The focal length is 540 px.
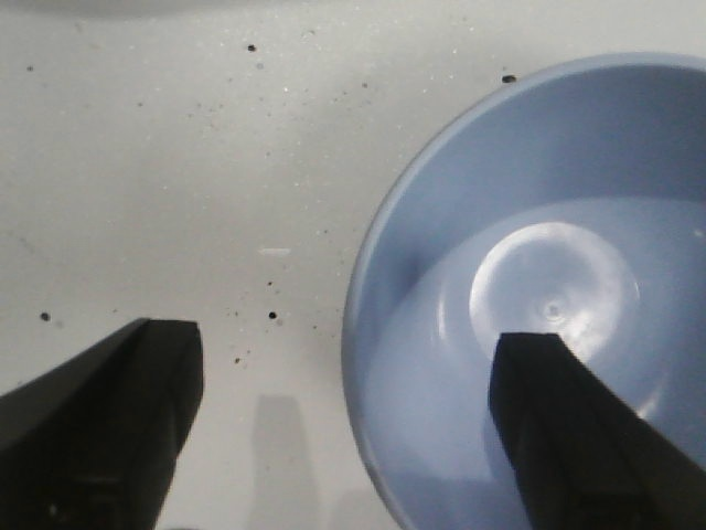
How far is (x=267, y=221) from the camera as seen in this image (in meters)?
0.182

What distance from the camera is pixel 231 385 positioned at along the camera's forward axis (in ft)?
0.609

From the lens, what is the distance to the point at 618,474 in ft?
0.239

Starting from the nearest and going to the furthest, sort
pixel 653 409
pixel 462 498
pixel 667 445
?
1. pixel 667 445
2. pixel 462 498
3. pixel 653 409

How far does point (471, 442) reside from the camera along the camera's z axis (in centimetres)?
16.2

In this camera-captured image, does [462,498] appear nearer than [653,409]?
Yes

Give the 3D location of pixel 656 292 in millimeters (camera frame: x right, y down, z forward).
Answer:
(96, 16, 174)

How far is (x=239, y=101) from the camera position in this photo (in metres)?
0.181

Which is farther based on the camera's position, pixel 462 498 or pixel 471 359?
pixel 471 359

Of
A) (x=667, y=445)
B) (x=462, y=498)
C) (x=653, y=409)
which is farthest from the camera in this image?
(x=653, y=409)

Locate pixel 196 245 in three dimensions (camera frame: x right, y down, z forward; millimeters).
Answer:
(-53, 2, 183)

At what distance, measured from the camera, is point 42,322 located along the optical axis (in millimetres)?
186

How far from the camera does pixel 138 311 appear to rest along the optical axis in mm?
185

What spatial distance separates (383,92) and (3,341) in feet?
0.506

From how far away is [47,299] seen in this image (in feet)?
0.609

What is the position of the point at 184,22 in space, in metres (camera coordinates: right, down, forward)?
(-0.056, -0.072, 0.180)

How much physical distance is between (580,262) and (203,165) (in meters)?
0.128

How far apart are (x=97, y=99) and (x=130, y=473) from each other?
0.478 feet

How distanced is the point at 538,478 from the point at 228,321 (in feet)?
0.405

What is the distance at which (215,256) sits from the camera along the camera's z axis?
7.22 inches

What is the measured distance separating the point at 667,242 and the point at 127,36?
18.6 centimetres

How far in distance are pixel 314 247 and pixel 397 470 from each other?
76 millimetres

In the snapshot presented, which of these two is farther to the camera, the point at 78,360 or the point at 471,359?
the point at 471,359
